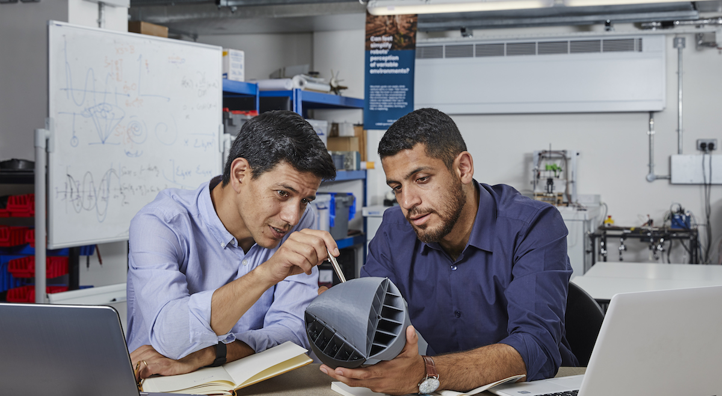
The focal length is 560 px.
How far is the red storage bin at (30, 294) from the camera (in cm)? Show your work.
Edges: (8, 290), (66, 291)
Actual size ~ 31.6 cm
Size in the image = sqrt((66 - 8)**2 + (291 - 290)**2) = 58 px
Distance from the camera = focal length * actual size / size in the image = 560 * 31.6 / 58 = 305.1 cm
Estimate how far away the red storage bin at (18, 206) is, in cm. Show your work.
Edges: (6, 205), (34, 205)
Actual size ~ 14.6 cm
Size in the image = 34 - 6 = 28 px
Distance from the camera = focal length * actual size / size in the image = 560 * 14.6 / 28 = 292.0 cm
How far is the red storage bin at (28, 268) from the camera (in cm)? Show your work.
Edges: (8, 266), (68, 267)
Actual size ~ 31.8 cm
Size in the image = sqrt((68 - 8)**2 + (267 - 266)**2) = 60 px
Distance from the camera = focal length * actual size / size in the image = 560 * 31.8 / 60 = 296.8 cm
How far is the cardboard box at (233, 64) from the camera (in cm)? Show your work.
Edges: (233, 49), (233, 80)
Actual size ~ 21.2 cm
Size in the image = 80 - 49 = 31 px
Distance from the camera = focal length * actual size / size in the image = 560 * 21.2 / 31 = 383.0 cm
